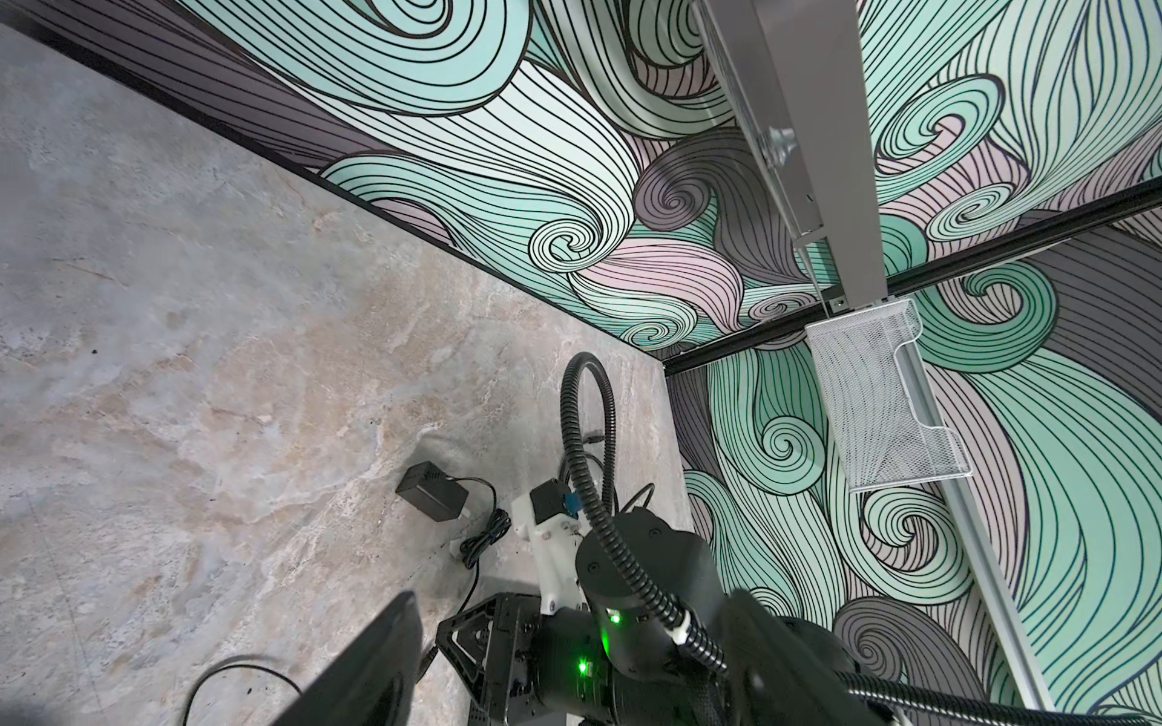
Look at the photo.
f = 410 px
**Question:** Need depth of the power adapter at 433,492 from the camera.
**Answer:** Estimated at 354 mm.

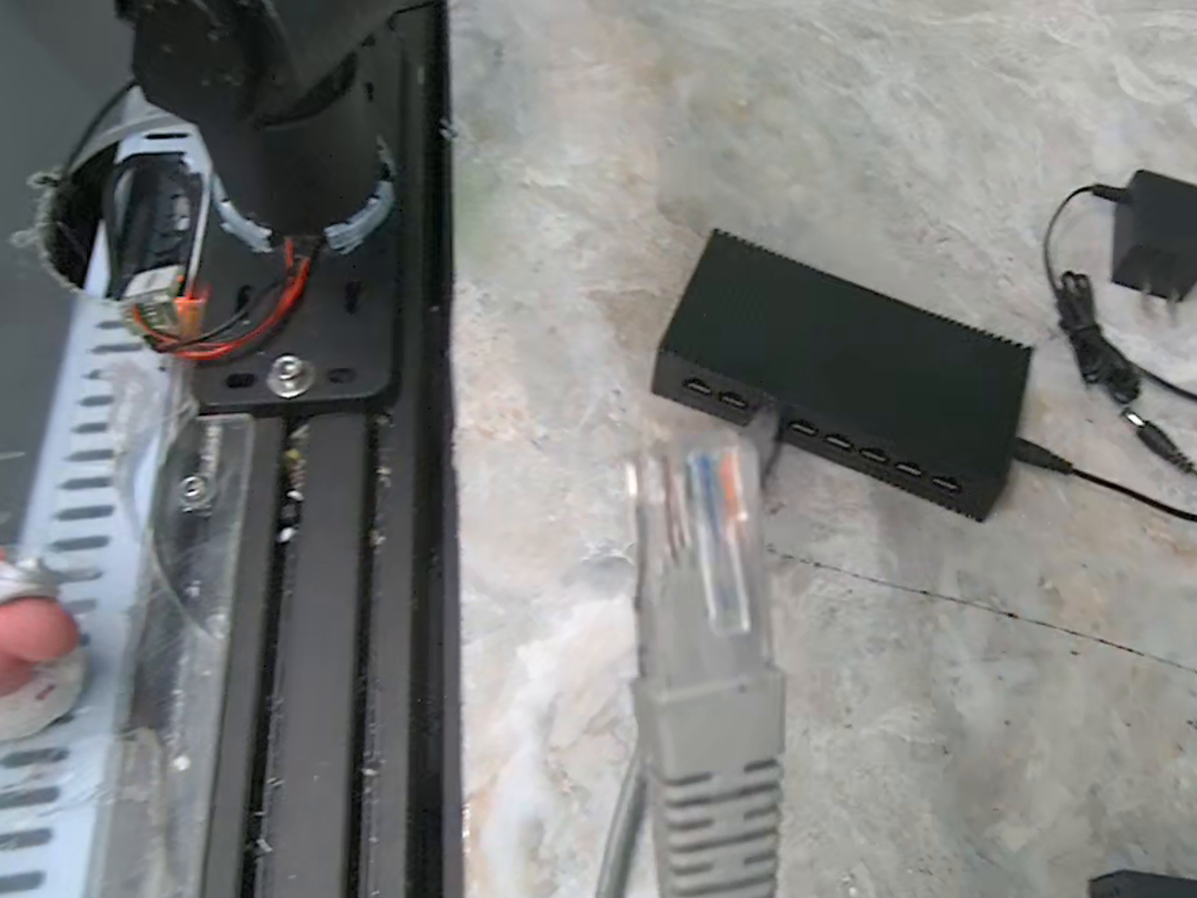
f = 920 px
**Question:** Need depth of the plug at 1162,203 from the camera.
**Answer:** Estimated at 427 mm.

